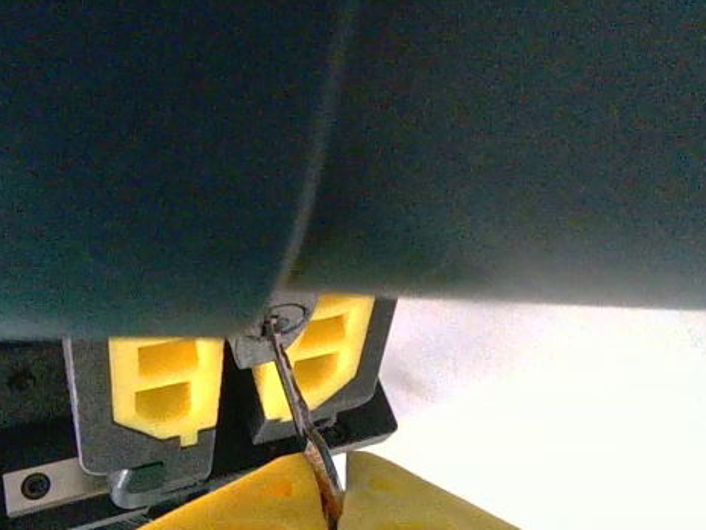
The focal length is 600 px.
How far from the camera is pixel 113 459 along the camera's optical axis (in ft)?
0.353

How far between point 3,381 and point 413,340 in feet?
0.472

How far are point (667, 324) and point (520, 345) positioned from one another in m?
0.051

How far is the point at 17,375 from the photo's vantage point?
13.2 centimetres

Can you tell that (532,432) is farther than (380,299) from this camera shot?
Yes

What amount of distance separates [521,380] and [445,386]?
4.9 cm

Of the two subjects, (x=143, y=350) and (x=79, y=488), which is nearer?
(x=143, y=350)

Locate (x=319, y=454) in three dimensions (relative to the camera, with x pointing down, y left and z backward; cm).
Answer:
(2.8, 0.5, -8.8)

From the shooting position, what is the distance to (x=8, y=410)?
0.421 ft

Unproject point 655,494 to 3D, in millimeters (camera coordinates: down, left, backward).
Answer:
(48, -63, -126)

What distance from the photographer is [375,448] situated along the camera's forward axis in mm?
298

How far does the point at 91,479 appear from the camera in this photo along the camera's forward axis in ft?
0.426

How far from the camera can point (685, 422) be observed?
0.116 meters

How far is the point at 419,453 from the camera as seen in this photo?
9.67 inches

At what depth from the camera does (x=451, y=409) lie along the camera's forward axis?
0.211 meters

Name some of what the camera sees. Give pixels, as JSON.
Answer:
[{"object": "key", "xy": [307, 435]}]

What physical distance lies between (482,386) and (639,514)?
0.207 feet
